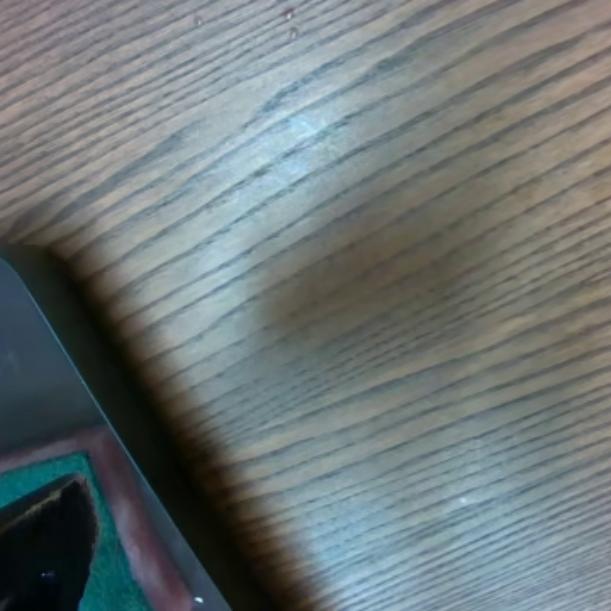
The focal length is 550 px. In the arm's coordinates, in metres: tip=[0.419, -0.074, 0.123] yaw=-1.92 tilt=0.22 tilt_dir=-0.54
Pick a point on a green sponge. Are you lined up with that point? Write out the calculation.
Green sponge: at (111, 569)
Going straight down, the gripper lands at: (345, 322)
Offset right in the image ≈ -0.094 m
Offset up in the image ≈ -0.097 m
Image right, in the arm's axes = (cos(yaw), sin(yaw)) = (cos(-1.92), sin(-1.92)) = (-0.342, -0.940)
Image up, in the arm's axes = (-sin(yaw), cos(yaw)) = (0.940, -0.342)
Move = offset right × image right + offset up × image up = -0.094 × (-0.342, -0.940) + (-0.097) × (0.940, -0.342) = (-0.059, 0.122) m
Goal = tip + move = (0.419, -0.074) + (-0.059, 0.122) = (0.360, 0.048) m
Length of the move = √((-0.059)² + 0.122²) = 0.136 m
Lined up (within 0.02 m)? 0.136 ≥ 0.02, so no
